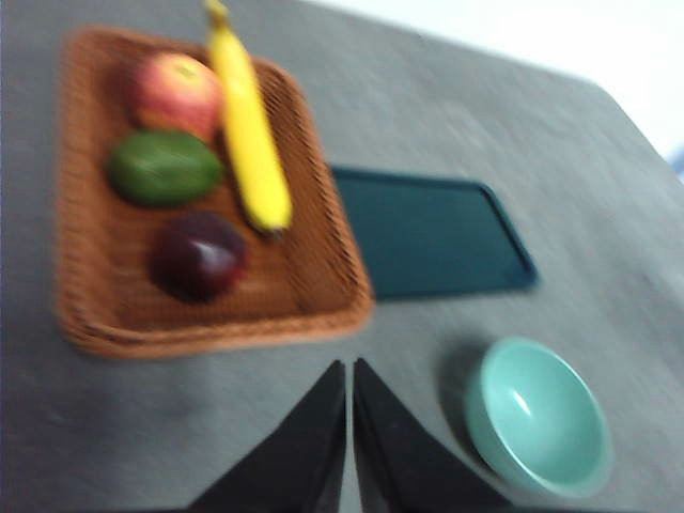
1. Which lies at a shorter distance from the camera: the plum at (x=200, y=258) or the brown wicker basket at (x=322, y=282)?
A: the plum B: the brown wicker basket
A: the plum
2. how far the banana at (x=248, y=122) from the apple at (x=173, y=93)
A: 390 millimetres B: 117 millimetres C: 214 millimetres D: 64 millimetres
D: 64 millimetres
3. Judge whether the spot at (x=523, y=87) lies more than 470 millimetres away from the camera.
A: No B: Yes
B: Yes
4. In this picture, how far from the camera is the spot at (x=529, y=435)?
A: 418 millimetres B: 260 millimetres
A: 418 millimetres
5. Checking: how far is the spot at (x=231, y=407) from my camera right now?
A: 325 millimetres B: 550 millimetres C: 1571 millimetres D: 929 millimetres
A: 325 millimetres
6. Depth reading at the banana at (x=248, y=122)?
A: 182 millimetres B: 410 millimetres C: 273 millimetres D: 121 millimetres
B: 410 millimetres
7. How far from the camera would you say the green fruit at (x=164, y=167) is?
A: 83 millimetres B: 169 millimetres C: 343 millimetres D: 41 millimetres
C: 343 millimetres
